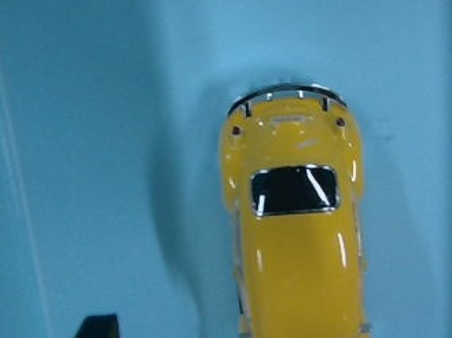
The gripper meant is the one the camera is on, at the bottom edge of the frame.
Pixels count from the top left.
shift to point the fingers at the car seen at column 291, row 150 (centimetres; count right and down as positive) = -0.3, -3.8
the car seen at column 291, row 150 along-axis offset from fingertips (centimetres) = 3.6
